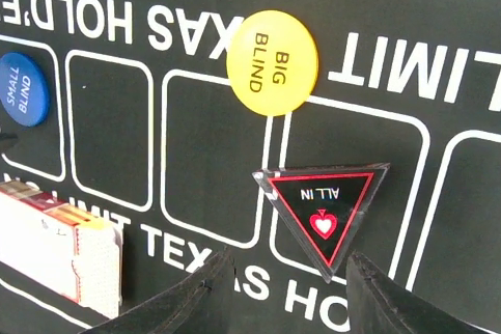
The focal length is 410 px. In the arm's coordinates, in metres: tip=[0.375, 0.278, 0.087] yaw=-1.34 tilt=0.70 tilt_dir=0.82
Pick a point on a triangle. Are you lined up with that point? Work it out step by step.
Triangle: at (321, 202)
Going straight down, the gripper lands at: (342, 214)
Offset right in the image ≈ -0.011 m
Offset up in the image ≈ 0.005 m
Image right, in the arm's axes = (cos(yaw), sin(yaw)) = (cos(-1.34), sin(-1.34)) = (0.229, -0.973)
Image up, in the arm's axes = (-sin(yaw), cos(yaw)) = (0.973, 0.229)
Move = offset right * image right + offset up * image up = -0.011 * (0.229, -0.973) + 0.005 * (0.973, 0.229) = (0.002, 0.012) m
Target = tip + move = (0.375, 0.278) + (0.002, 0.012) = (0.377, 0.290) m
Length of the move = sqrt(0.002^2 + 0.012^2) = 0.012 m
Lined up (within 0.02 m)? 0.012 < 0.02, so yes
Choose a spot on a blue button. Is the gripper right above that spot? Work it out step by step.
Blue button: at (24, 94)
Going straight down, the gripper lands at: (342, 214)
Offset right in the image ≈ -0.230 m
Offset up in the image ≈ 0.054 m
Image right, in the arm's axes = (cos(yaw), sin(yaw)) = (cos(-1.34), sin(-1.34)) = (0.229, -0.973)
Image up, in the arm's axes = (-sin(yaw), cos(yaw)) = (0.973, 0.229)
Move = offset right * image right + offset up * image up = -0.230 * (0.229, -0.973) + 0.054 * (0.973, 0.229) = (0.000, 0.236) m
Target = tip + move = (0.375, 0.278) + (0.000, 0.236) = (0.375, 0.514) m
Length of the move = sqrt(0.000^2 + 0.236^2) = 0.236 m
Lined up (within 0.02 m)? 0.236 >= 0.02, so no
